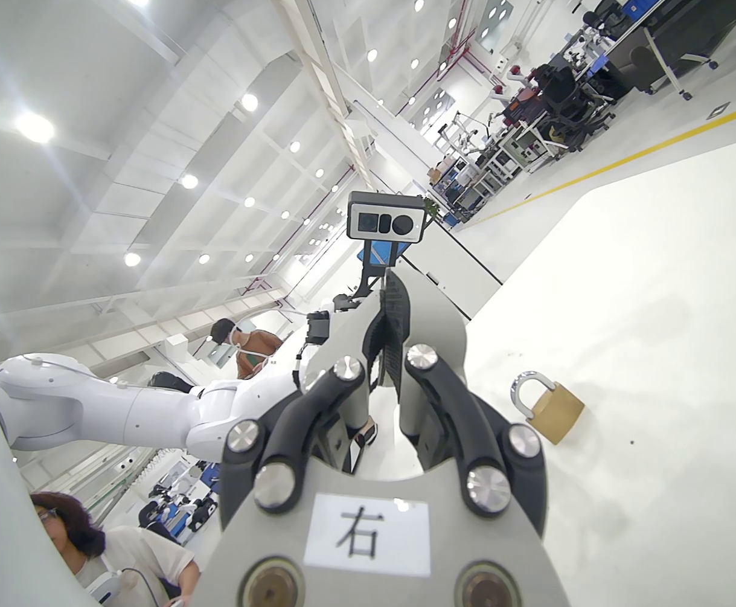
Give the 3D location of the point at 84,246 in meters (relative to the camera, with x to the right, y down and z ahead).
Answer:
(-3.225, -0.639, 3.037)

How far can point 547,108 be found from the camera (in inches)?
140.82

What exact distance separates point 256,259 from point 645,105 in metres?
6.467

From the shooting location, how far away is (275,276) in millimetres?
6360

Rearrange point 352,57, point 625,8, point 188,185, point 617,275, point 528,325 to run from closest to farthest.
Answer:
1. point 617,275
2. point 528,325
3. point 625,8
4. point 188,185
5. point 352,57

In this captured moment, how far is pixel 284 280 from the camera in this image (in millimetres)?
6350

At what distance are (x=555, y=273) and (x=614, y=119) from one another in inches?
172.73

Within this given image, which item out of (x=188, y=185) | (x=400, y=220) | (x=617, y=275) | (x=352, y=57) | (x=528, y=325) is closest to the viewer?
(x=400, y=220)

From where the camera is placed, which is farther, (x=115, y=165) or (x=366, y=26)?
(x=366, y=26)

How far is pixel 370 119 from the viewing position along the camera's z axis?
4.457 metres

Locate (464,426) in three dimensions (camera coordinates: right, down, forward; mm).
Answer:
(23, 29, 70)

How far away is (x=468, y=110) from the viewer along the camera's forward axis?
17.785 feet

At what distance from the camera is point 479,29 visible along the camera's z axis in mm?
5119

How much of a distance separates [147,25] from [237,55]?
889 millimetres

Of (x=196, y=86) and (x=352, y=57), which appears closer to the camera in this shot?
(x=196, y=86)

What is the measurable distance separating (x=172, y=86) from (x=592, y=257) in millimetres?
3765

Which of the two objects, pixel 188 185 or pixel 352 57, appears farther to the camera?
pixel 352 57

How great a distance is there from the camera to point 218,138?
3.443 metres

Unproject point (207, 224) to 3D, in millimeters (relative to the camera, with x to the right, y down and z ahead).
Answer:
(-2521, -1254, 4386)

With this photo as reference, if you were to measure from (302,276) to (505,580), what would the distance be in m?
6.281

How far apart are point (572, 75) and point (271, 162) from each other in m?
4.377

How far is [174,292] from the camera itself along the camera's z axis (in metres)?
4.812

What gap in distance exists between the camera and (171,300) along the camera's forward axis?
4866mm
